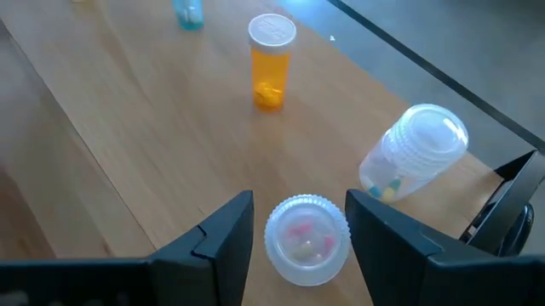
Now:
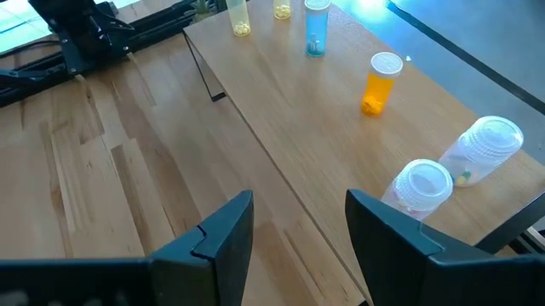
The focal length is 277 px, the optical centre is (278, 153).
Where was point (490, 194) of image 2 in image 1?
[424, 208]
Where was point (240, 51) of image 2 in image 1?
[75, 22]
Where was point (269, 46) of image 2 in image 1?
[122, 14]
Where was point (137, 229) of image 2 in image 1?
out of view
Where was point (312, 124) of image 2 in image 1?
[183, 129]
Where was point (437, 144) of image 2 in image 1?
[357, 145]
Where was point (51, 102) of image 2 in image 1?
out of view
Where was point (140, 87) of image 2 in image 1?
out of view
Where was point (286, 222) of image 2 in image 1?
hidden
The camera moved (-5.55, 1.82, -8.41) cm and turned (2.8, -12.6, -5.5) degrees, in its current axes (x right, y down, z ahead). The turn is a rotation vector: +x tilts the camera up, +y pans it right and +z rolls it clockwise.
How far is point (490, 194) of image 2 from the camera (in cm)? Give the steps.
In image 1: (424, 208)
Lens distortion: small
Without the rotation = (424, 208) rotated by (-2.8, 12.6, 5.5) degrees = (508, 252)
Parallax in y = 252 - 194 = 58 px
Pixels from centre = 252 - 153 = 99 px
Depth = (focal length · move down - pixels from centre · move ahead) / parallax = (277 · 1.82 - 99 · (-8.41)) / 58 = (504.14 - (-832.59)) / 58 = 1336.73 / 58 = 23.0 cm
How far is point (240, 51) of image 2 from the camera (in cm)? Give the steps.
In image 1: (75, 22)
Lens distortion: small
Without the rotation = (75, 22) rotated by (-2.8, 12.6, 5.5) degrees = (170, 38)
Parallax in x = 170 - 240 = -70 px
Pixels from centre = 170 - 278 = -108 px
Depth = (focal length · move right - pixels from centre · move ahead) / parallax = (277 · (-5.55) - (-108) · (-8.41)) / (-70) = (-1537.35 - 908.28) / (-70) = -2445.63 / (-70) = 34.9 cm
